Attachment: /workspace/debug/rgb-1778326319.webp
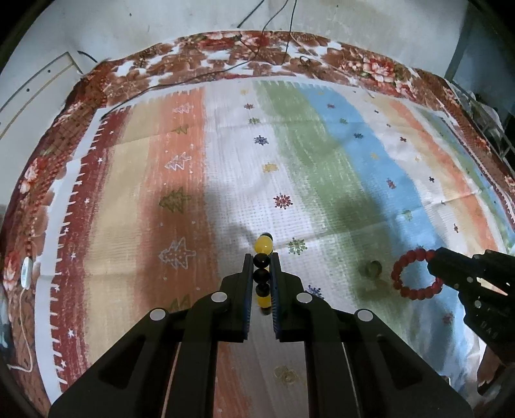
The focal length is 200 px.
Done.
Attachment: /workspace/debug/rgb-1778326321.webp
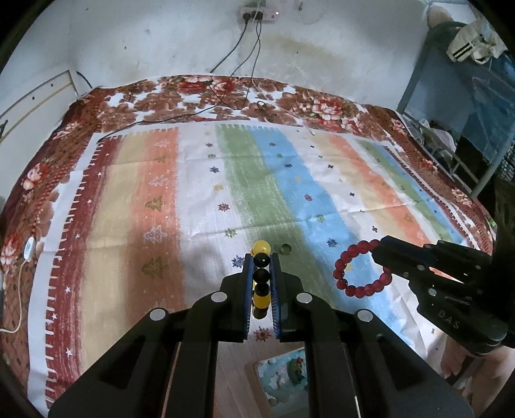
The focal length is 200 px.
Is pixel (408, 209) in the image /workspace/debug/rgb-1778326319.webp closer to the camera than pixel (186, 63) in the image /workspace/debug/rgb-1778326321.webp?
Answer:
yep
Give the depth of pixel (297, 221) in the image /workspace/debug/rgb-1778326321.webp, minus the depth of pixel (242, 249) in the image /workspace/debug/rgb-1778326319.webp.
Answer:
18.1 cm
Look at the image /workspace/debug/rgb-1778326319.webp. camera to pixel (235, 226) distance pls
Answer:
22.0 cm
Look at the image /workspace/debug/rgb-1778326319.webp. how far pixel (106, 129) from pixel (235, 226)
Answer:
38.1 cm
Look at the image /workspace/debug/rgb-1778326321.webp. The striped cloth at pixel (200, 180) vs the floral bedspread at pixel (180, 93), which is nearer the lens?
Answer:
the striped cloth
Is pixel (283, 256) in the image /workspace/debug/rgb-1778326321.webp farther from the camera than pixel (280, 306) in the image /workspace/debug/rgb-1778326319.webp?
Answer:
yep
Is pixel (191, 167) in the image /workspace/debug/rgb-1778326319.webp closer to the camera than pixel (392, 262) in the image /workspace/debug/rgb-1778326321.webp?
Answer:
nope
